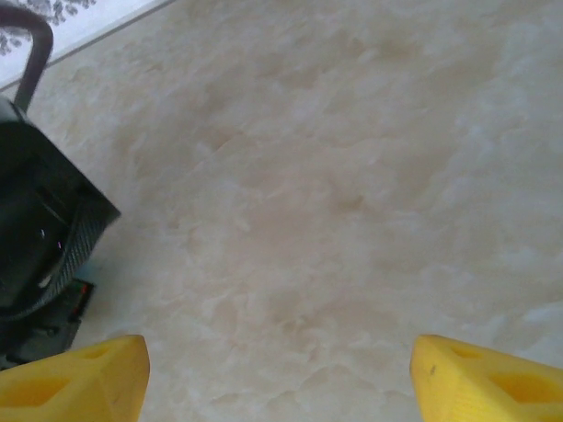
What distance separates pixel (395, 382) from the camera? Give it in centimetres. 19 cm, roughly.
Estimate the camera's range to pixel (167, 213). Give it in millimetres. I'd estimate 314 mm.
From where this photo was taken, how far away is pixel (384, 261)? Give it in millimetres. Pixel (384, 261) sits about 220 mm away.
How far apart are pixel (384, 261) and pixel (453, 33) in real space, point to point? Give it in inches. My estimate is 7 in.
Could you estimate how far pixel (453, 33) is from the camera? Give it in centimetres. About 27 cm from the camera.
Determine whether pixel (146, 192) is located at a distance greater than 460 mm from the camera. no
